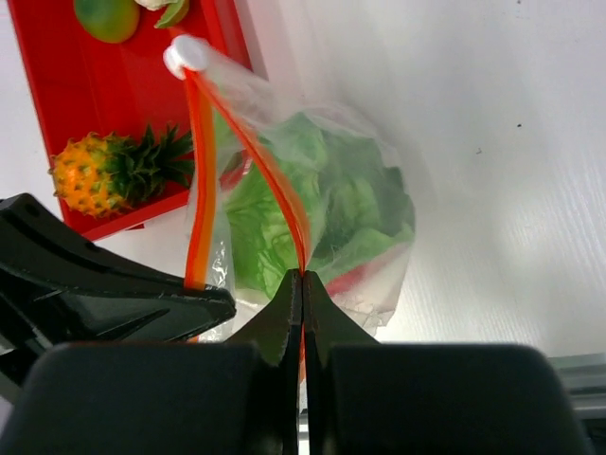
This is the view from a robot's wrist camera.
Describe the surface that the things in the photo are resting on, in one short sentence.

They are resting on a plain white surface with a few small dark marks.

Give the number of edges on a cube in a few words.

Twelve edges.

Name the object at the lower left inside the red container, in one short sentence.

It is a small pineapple, possibly a toy one.

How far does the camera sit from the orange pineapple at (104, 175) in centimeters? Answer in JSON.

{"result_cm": 40.0}

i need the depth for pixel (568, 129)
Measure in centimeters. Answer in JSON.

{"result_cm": 29.3}

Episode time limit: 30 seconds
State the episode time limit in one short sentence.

The episode time limit is 30 seconds.

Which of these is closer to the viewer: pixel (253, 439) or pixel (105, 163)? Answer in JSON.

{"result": "pixel (253, 439)"}

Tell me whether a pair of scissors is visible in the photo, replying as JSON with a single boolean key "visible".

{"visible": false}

